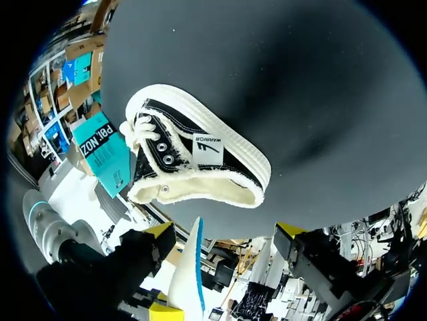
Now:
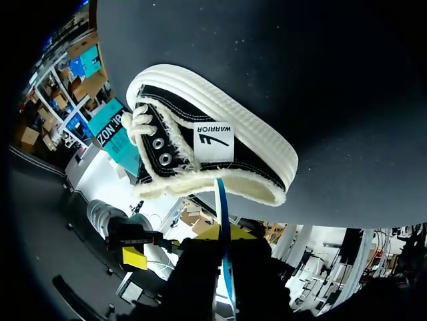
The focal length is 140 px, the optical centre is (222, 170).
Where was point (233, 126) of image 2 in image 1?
[222, 139]
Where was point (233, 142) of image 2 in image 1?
[223, 151]
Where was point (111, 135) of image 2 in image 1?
[95, 148]
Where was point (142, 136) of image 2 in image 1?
[146, 139]
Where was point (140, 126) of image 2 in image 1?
[144, 131]
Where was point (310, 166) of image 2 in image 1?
[281, 172]
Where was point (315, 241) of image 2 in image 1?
hidden
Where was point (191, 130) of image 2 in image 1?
[189, 139]
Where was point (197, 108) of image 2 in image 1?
[194, 123]
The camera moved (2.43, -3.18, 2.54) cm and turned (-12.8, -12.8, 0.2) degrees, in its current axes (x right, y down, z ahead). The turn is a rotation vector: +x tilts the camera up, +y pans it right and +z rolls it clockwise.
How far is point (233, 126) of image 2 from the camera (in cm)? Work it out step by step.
Match in image 1: (222, 139)
Lens distortion: small
With the camera's turn undone = (222, 139) rotated by (12.8, 12.8, -0.2) degrees = (255, 102)
Disparity in y = 102 - 126 = -24 px
Pixels from centre = 102 - 170 = -68 px
Depth = (focal length × move down - pixels from centre × move ahead) / disparity = (140 × (-3.18) - (-68) × 2.54) / (-24) = (-445.2 - (-172.72)) / (-24) = -272.48 / (-24) = 11.4 cm
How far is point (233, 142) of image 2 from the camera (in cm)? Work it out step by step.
Match in image 1: (223, 151)
Lens distortion: small
With the camera's turn undone = (223, 151) rotated by (12.8, 12.8, -0.2) degrees = (256, 116)
Disparity in y = 116 - 142 = -26 px
Pixels from centre = 116 - 170 = -54 px
Depth = (focal length × move down - pixels from centre × move ahead) / disparity = (140 × (-3.18) - (-54) × 2.54) / (-26) = (-445.2 - (-137.16)) / (-26) = -308.04 / (-26) = 11.8 cm
